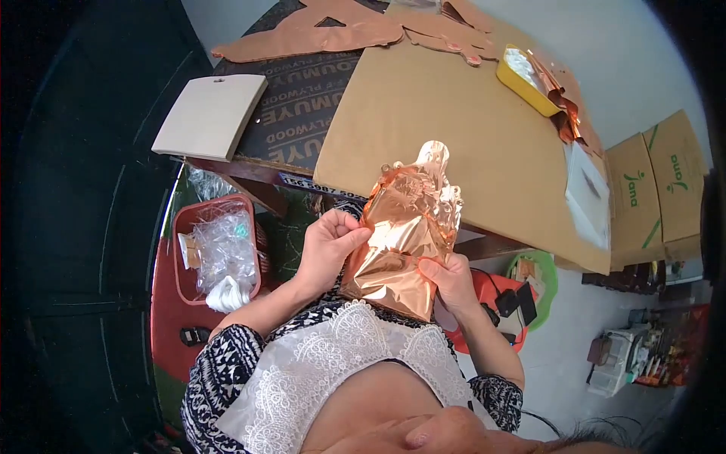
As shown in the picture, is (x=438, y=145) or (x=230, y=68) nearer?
(x=438, y=145)

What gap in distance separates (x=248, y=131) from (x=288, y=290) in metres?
0.258

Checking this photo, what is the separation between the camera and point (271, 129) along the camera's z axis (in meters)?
0.323

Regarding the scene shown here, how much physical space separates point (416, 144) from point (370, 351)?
29.7cm

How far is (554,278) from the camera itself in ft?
3.448

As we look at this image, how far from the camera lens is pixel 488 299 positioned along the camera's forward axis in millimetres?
659

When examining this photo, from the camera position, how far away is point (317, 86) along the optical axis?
34.6 centimetres

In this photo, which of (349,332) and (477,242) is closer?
(349,332)

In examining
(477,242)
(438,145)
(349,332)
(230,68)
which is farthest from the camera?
(477,242)

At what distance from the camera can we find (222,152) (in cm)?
28.3

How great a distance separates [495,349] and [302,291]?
318 mm

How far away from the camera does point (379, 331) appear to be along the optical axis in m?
0.261

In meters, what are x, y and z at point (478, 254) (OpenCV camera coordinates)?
(0.375, 0.096, 0.714)

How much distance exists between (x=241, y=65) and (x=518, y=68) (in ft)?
1.896

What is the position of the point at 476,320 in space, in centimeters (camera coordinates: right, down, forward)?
(16.6, 14.4, 30.5)

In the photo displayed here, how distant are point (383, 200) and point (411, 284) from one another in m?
0.125

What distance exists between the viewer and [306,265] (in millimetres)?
295

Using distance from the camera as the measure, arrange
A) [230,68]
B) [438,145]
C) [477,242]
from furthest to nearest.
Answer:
[477,242] → [230,68] → [438,145]

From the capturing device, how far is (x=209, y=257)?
0.685 m

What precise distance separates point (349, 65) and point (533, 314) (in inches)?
38.89

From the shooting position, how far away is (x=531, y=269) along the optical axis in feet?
3.679

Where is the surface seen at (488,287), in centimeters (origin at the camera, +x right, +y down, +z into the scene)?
(40.6, 20.6, 67.9)

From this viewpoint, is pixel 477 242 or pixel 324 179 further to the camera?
pixel 477 242
